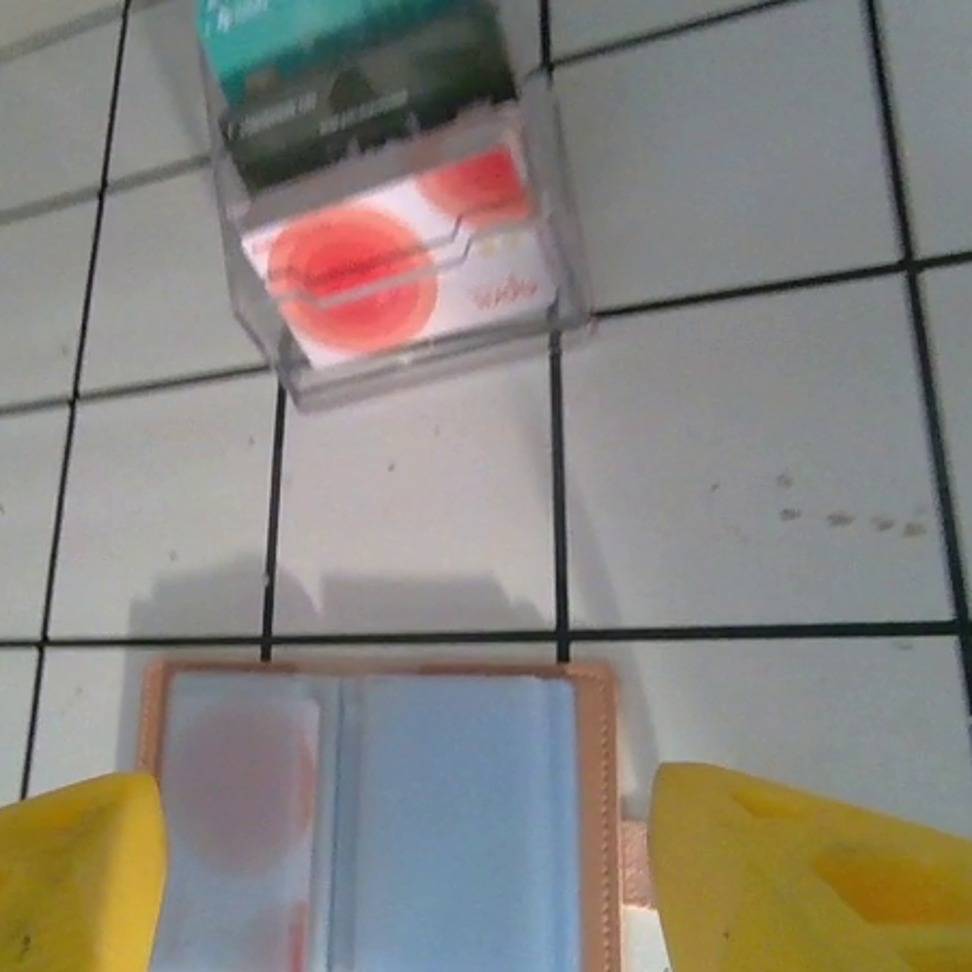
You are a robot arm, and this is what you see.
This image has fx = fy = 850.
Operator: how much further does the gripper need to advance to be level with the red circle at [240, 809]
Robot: about 5.0 inches
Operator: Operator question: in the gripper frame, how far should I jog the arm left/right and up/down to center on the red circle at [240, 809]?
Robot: left 1.9 inches / down 5.2 inches
